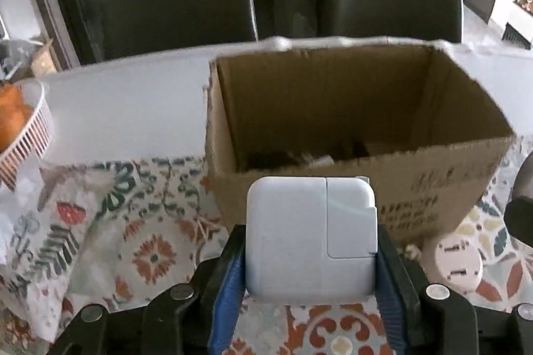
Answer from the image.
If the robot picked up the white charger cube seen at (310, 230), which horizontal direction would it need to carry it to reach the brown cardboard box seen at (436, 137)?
right

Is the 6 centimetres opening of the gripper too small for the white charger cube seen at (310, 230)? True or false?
false

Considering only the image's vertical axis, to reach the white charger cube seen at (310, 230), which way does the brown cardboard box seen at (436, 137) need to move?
down

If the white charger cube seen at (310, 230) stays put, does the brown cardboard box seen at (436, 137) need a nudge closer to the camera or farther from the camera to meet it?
closer

